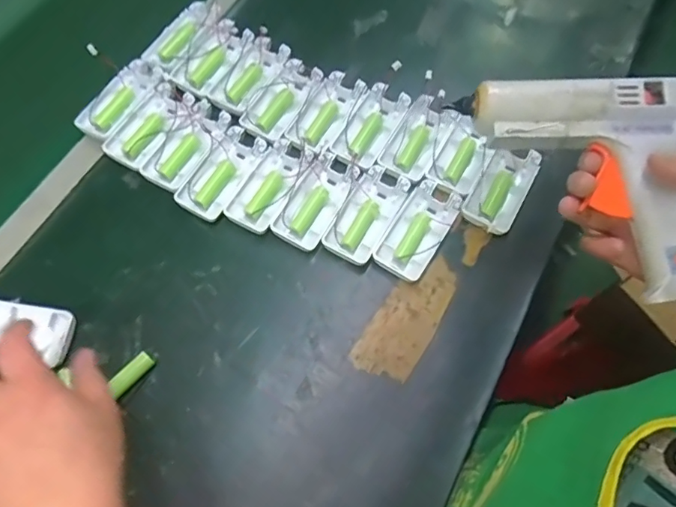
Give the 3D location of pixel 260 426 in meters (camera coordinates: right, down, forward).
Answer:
(-0.060, 0.134, 0.400)

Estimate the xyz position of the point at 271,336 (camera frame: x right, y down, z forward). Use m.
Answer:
(-0.056, 0.069, 0.431)

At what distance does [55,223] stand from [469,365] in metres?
0.382

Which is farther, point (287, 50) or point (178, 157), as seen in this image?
point (287, 50)

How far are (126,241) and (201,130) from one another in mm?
130

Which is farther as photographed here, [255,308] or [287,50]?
[287,50]

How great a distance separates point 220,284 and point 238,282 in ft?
0.051

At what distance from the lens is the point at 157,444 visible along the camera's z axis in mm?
395

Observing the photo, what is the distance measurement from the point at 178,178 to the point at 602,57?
1.491 feet

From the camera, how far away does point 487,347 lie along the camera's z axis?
434 millimetres

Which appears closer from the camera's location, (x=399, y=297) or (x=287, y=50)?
(x=399, y=297)

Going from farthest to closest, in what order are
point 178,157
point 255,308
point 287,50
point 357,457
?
point 287,50
point 178,157
point 255,308
point 357,457

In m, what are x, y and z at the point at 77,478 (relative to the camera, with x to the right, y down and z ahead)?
(-0.144, 0.124, 0.285)

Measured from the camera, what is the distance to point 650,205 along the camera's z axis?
0.349 m

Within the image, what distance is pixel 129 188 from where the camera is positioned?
48.4 centimetres

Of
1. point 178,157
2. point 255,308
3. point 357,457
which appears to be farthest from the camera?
point 178,157

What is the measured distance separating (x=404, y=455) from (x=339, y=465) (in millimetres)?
50

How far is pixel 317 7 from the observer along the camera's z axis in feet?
1.950

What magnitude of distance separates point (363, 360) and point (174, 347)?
15.6cm

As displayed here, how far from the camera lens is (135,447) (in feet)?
1.291

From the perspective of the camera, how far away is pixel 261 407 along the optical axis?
0.405 m

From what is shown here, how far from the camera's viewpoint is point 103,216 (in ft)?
1.536

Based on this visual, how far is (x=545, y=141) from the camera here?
374 millimetres
